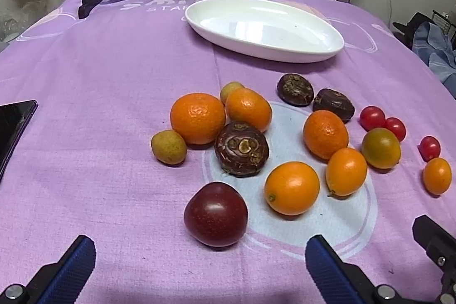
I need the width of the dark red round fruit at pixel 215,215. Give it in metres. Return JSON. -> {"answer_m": 0.038}
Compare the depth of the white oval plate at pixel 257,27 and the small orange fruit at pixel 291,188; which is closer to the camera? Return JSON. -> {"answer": "small orange fruit"}
